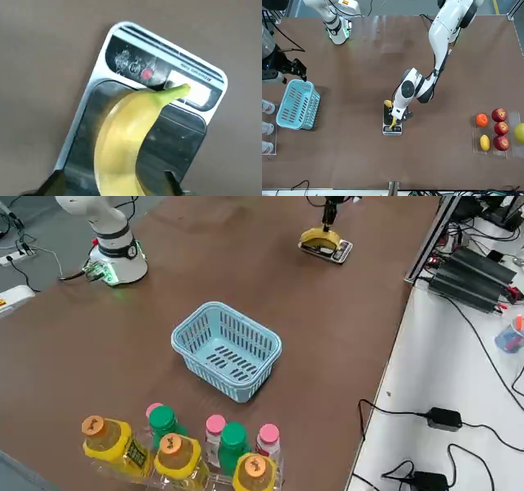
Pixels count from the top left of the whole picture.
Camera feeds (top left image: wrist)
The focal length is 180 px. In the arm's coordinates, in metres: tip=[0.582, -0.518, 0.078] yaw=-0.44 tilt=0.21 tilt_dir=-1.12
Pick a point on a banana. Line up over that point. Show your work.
Banana: at (124, 155)
Where the gripper would land: (113, 166)
Offset right in the image ≈ 0.011 m
Offset up in the image ≈ 0.010 m
Image right, in the arm's axes = (cos(yaw), sin(yaw)) = (cos(-0.44), sin(-0.44)) = (0.905, -0.426)
Image up, in the arm's axes = (-sin(yaw), cos(yaw)) = (0.426, 0.905)
Move = offset right × image right + offset up × image up = 0.011 × (0.905, -0.426) + 0.010 × (0.426, 0.905) = (0.014, 0.004) m
New position = tip + move = (0.582, -0.518) + (0.014, 0.004) = (0.596, -0.514) m
Length of the move = √(0.014² + 0.004²) = 0.015 m
Lined up before the move (within 0.02 m)? 0.015 < 0.02, so yes
